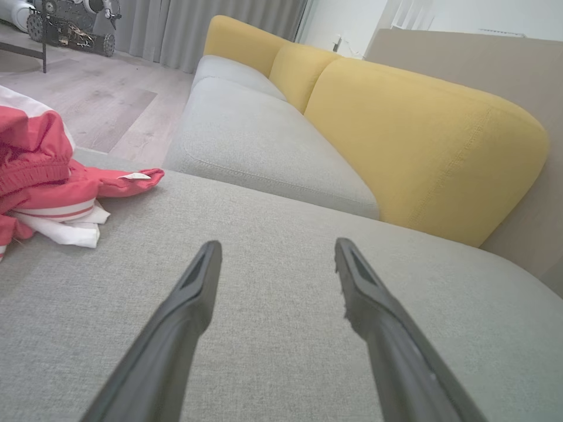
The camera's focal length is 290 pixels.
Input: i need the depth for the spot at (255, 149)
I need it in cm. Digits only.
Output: 71.5
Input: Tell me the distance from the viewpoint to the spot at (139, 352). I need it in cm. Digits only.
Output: 6.1
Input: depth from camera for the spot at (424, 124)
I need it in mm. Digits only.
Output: 784
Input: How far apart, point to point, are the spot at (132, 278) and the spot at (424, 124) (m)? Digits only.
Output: 0.801
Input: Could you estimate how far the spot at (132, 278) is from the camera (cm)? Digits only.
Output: 24.5
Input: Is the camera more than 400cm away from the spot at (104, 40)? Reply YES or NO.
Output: NO
